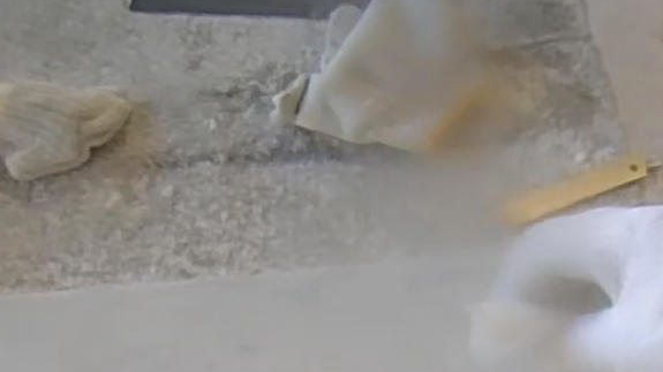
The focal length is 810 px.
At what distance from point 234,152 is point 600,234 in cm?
26.6

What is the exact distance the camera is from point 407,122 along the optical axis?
0.50 meters

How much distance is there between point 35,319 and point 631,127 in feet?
1.26

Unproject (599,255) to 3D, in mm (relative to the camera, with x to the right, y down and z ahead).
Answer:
(107, 28, 321)

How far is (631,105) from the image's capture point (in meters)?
0.52

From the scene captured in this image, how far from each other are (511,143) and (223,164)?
18.2cm

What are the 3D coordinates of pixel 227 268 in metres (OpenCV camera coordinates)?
(-0.061, 0.050, 0.479)

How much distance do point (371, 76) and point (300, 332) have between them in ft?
0.53

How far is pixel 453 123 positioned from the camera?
1.669 ft

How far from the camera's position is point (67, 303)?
47.3 cm

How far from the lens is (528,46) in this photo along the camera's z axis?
54.2 cm

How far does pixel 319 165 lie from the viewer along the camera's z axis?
514 mm

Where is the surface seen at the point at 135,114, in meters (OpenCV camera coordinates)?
(-0.129, -0.047, 0.541)

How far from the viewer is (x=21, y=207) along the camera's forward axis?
512 millimetres

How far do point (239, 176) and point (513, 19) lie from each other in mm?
216

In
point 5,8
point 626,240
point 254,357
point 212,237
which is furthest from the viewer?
point 5,8

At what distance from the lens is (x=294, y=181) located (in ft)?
1.67

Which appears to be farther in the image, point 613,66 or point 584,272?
point 613,66

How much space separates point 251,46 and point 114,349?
0.747ft

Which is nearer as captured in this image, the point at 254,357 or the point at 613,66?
the point at 254,357

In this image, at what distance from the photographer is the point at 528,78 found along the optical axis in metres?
0.53

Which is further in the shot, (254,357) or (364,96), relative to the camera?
(364,96)

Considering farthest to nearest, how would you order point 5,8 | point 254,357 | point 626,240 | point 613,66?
point 5,8, point 613,66, point 254,357, point 626,240
